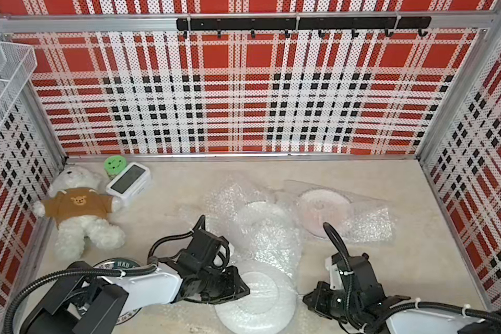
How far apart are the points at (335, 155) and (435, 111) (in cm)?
32.0
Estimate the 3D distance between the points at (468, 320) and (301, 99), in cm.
77.5
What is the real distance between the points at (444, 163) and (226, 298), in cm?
82.7
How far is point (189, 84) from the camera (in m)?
1.09
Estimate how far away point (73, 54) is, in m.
0.99
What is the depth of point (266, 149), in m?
1.28
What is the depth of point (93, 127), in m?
1.19
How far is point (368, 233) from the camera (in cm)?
99.9
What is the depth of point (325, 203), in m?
1.10
